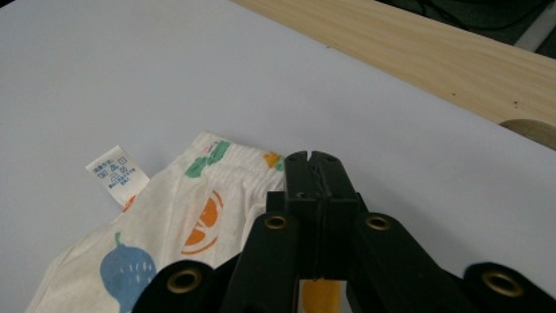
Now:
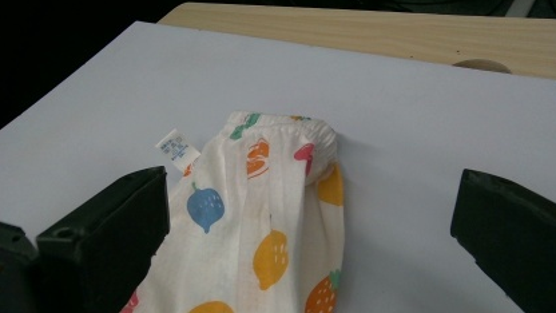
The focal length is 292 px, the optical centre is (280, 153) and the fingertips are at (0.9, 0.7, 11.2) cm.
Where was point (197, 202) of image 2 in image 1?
[117, 264]
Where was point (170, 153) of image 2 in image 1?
[107, 177]
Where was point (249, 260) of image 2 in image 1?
out of view
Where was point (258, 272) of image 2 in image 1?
out of view
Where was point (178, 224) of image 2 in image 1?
[83, 291]
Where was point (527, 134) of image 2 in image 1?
out of view
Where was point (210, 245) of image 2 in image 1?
out of view
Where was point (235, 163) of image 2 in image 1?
[185, 218]
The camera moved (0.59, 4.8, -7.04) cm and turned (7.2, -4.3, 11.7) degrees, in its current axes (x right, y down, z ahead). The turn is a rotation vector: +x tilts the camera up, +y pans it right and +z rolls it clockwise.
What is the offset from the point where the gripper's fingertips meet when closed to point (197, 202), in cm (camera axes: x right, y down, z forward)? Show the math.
Match in image 1: (117, 264)
Lens distortion: small
Corrected for the turn = (117, 264) rotated by (-7.2, 4.3, -11.7) degrees = (165, 333)
Disparity in y = 333 - 202 = 131 px
Pixels from centre = 333 - 153 = 180 px
Depth = (focal length · move down - pixels from centre · move ahead) / disparity = (292 · 4.8 - 180 · (-7.04)) / 131 = (1401.6 - (-1267.2)) / 131 = 2668.8 / 131 = 20.4 cm
Right of the camera = (x - centre x) · depth / focal length = (197 - 280) · 20.4 / 292 = -5.8 cm
Down from the camera = (y - centre y) · depth / focal length = (202 - 153) · 20.4 / 292 = 3.4 cm
From the fingertips = (right, down, depth) - fingertips = (-5.8, 3.4, 20.4) - (0.9, 0.7, 11.2) = (-6.7, 2.7, 9.2) cm
Between the fingers? no
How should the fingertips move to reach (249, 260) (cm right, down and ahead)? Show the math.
Match in image 1: out of view, so can't triangulate
Depth ≈ 16.6 cm
Right of the camera = (x - centre x) · depth / focal length = (249 - 280) · 16.6 / 292 = -1.8 cm
Down from the camera = (y - centre y) · depth / focal length = (260 - 153) · 16.6 / 292 = 6.1 cm
From the fingertips = (right, down, depth) - fingertips = (-1.8, 6.1, 16.6) - (0.9, 0.7, 11.2) = (-2.7, 5.4, 5.4) cm
Between the fingers? no
